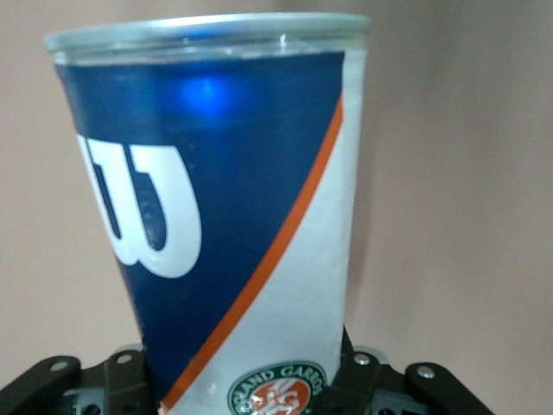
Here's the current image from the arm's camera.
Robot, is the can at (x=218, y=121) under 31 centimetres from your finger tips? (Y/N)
Y
